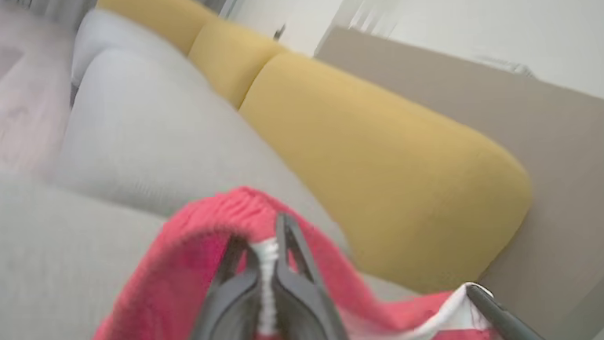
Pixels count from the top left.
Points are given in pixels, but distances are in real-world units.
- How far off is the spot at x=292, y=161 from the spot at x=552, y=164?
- 676 millimeters
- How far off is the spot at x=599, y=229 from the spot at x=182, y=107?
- 961 millimeters
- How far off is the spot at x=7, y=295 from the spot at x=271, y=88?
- 1395 millimeters
